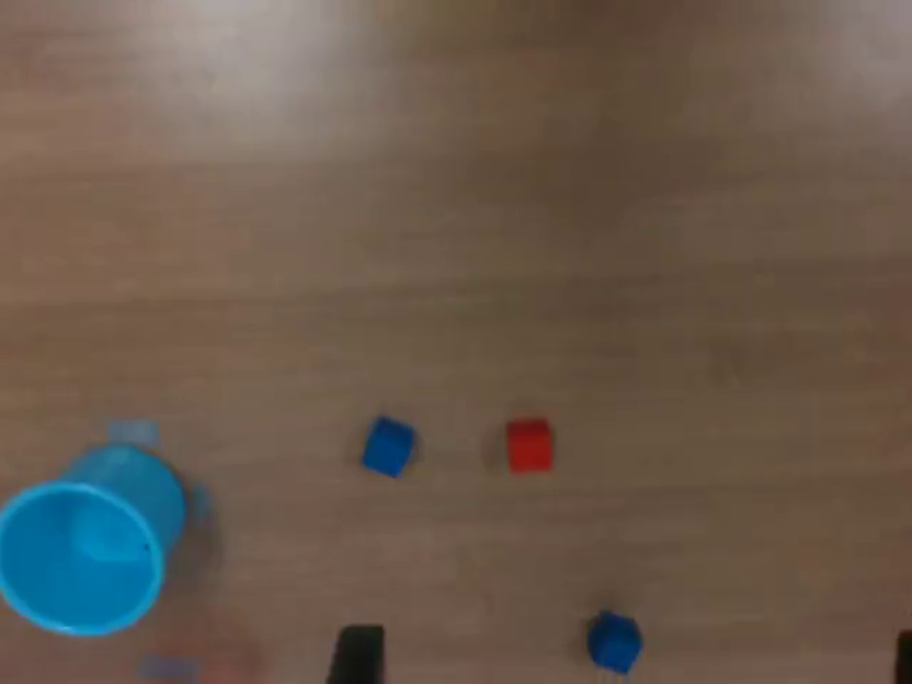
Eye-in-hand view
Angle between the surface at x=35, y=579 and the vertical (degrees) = 1
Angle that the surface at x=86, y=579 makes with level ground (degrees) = 87
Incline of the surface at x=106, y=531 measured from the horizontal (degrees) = 6
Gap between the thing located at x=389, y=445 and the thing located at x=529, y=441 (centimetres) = 6
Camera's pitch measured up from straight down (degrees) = 16
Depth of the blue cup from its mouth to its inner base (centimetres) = 7
